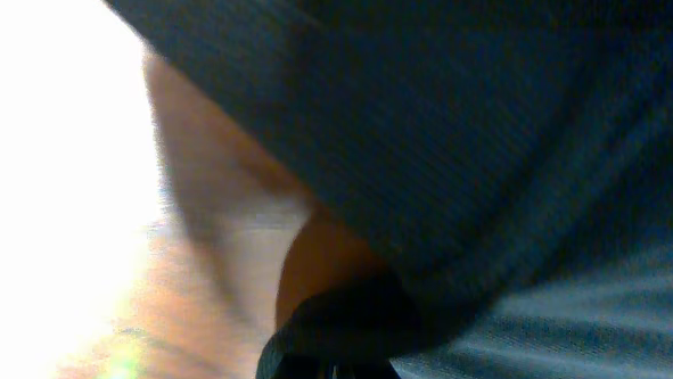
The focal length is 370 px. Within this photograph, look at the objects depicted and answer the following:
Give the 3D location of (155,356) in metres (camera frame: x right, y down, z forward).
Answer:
(-0.050, 0.047, 0.101)

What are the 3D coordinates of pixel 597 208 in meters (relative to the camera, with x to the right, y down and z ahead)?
(0.058, 0.004, 0.082)

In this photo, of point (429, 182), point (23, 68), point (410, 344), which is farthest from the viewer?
point (410, 344)

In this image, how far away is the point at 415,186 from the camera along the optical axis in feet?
0.24

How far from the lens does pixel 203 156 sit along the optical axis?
65 millimetres

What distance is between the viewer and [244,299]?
0.09 metres

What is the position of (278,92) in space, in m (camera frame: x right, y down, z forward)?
(-0.009, -0.016, 0.060)

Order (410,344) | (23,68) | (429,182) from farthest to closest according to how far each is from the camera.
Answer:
1. (410,344)
2. (429,182)
3. (23,68)

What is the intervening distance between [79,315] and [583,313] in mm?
133

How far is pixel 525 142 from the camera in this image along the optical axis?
70 millimetres

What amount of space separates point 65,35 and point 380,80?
0.151ft

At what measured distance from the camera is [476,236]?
82mm

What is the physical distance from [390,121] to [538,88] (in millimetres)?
26

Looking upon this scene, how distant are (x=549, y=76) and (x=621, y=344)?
10.2cm

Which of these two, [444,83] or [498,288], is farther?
[498,288]

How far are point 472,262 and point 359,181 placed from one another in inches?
1.38

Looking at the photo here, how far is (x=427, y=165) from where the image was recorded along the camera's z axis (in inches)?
2.79

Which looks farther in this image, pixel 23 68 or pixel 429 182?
pixel 429 182

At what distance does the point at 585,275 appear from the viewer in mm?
89

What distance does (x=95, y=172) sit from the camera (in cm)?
6.4

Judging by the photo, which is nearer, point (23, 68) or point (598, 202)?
point (23, 68)

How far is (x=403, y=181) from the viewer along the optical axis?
73 millimetres
